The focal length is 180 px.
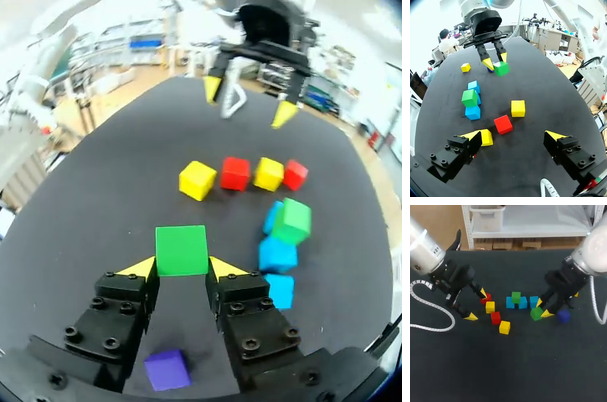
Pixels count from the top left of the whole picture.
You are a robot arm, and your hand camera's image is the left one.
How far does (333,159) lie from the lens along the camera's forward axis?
1.050 feet

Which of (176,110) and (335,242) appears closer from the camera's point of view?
(335,242)

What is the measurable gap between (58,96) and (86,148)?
12.990 feet

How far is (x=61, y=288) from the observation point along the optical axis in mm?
127

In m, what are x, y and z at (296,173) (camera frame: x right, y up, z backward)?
(0.138, 0.038, -0.227)

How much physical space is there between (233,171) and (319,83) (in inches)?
169.90

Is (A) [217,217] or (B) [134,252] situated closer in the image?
(B) [134,252]

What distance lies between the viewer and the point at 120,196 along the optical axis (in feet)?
0.672

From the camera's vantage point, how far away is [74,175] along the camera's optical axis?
8.45 inches

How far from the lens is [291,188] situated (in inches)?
9.65

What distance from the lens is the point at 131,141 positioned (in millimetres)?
269

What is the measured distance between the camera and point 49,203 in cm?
18.1

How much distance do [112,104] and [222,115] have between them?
2178 millimetres

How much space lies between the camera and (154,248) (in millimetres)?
173

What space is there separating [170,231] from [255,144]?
26.1 centimetres

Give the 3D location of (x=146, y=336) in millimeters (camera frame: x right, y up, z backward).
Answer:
(-47, -125, -120)

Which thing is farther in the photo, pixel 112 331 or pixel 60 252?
pixel 60 252
